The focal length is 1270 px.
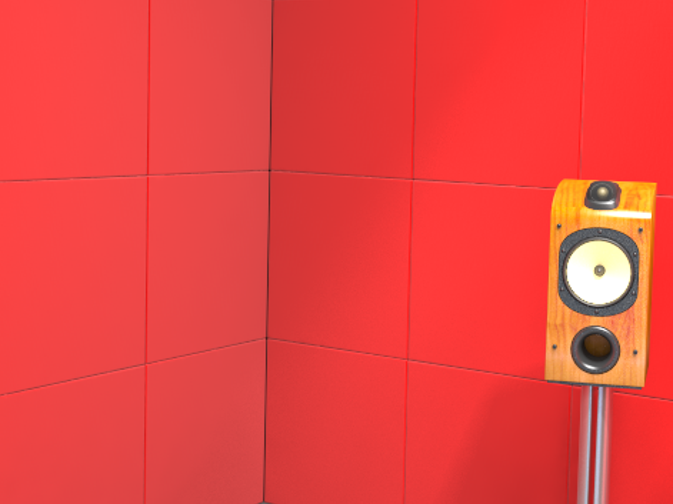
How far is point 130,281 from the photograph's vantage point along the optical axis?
3.33 metres

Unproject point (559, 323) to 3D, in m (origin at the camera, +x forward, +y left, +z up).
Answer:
(2.58, -0.46, -0.15)

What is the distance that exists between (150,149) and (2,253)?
0.53m

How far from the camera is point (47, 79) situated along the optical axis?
305 centimetres

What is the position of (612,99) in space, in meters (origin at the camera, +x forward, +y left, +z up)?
(3.08, -0.68, 0.38)

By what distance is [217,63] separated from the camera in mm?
3521

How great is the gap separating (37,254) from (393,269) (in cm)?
97

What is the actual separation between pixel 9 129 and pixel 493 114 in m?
1.21

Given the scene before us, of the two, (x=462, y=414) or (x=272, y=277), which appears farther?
(x=272, y=277)

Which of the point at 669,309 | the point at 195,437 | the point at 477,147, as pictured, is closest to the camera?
the point at 669,309

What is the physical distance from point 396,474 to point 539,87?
116 centimetres

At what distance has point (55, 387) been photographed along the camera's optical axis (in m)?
3.15

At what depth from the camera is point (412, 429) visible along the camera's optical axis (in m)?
3.52

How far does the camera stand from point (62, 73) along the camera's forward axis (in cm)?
308

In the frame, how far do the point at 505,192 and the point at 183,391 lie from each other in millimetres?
1043

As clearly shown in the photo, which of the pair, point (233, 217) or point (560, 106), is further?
point (233, 217)

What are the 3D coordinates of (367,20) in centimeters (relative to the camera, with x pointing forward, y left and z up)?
(349, -9, 64)

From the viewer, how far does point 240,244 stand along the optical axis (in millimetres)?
3668

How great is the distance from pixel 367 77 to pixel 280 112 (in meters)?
0.32

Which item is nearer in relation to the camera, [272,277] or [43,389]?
[43,389]

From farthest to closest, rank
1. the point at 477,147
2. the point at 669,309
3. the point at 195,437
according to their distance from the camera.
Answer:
the point at 195,437
the point at 477,147
the point at 669,309

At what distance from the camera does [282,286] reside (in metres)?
3.75

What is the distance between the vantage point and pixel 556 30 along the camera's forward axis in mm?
3155
